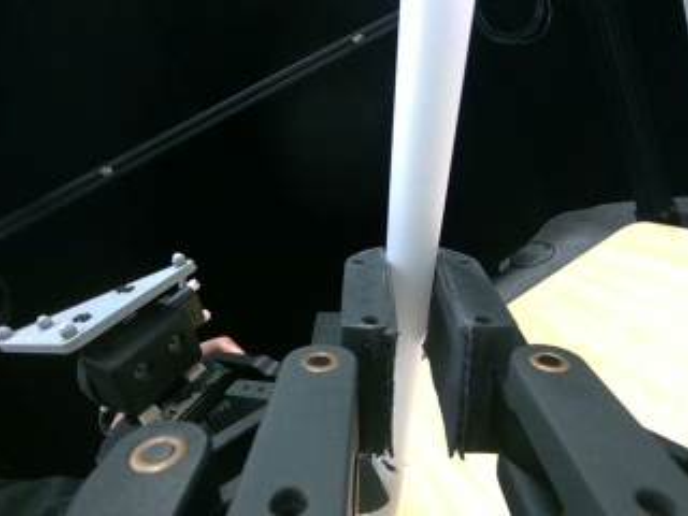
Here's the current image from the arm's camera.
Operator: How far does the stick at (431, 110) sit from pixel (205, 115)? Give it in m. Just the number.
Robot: 1.20
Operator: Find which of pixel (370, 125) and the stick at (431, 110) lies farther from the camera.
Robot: pixel (370, 125)
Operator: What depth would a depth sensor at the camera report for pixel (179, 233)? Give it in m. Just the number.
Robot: 1.23
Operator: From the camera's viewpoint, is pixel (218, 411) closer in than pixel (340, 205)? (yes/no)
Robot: Yes
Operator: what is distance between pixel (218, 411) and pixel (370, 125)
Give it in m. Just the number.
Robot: 1.20
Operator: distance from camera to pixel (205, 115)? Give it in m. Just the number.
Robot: 1.18
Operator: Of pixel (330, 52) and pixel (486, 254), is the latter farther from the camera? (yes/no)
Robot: Yes
